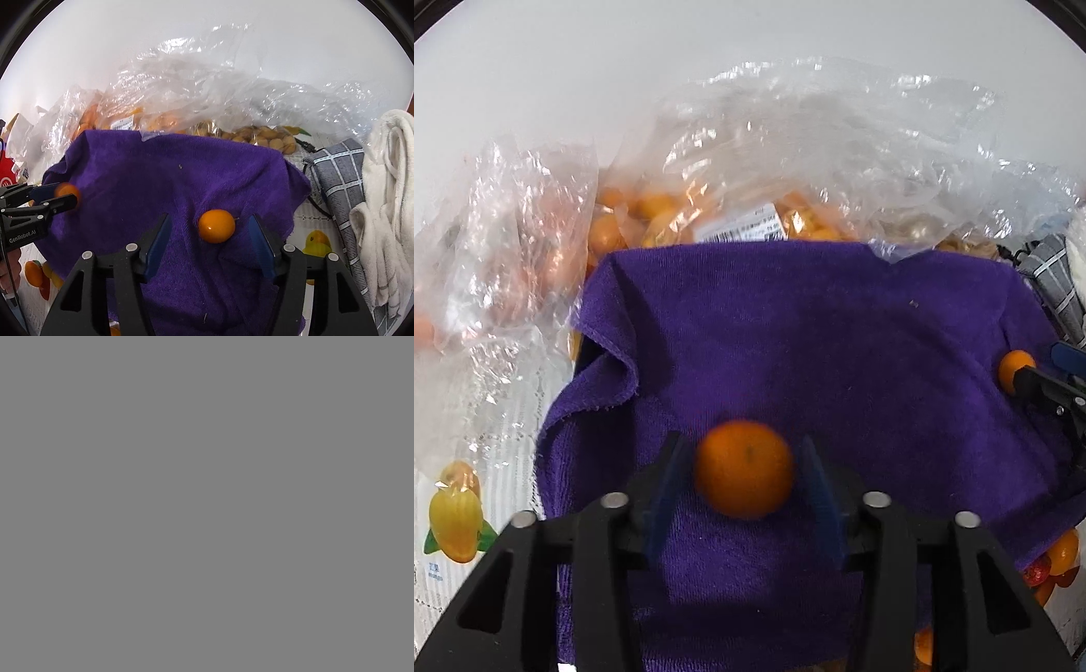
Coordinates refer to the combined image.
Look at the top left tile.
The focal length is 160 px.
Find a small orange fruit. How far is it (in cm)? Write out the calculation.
Pixel: (217, 226)
Edge pixels: (197, 226), (235, 226)
Span in the image = 235 - 197 = 38 px
True span ≈ 3.3 cm
Depth = focal length * true span / span in the image = 160 * 3.3 / 38 = 13.9 cm
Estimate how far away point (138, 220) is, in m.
0.16
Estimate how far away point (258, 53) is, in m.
0.14
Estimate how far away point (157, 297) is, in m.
0.11
